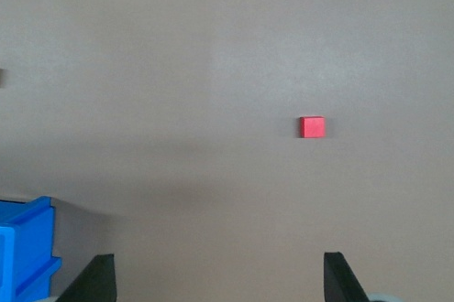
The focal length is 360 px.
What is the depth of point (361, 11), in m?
0.628
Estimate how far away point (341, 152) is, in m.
0.652
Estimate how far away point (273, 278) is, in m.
0.675
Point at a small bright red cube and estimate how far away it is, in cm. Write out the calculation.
Pixel: (311, 124)
Opposite edges: (300, 127), (325, 127)
Apparent size = 325 − 300 = 25 px
Real size ≈ 4.4 cm
Depth = focal length × real size ÷ apparent size = 360 × 4.4 ÷ 25 = 63.4 cm
